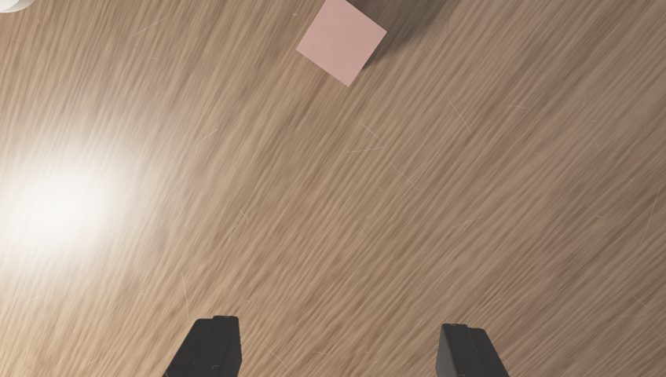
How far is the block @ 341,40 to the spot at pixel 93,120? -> 23.7 centimeters
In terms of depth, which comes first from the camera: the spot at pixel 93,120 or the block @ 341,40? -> The block @ 341,40
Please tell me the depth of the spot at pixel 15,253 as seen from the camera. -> 44.0 centimeters
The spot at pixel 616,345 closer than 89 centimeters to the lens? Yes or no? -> Yes
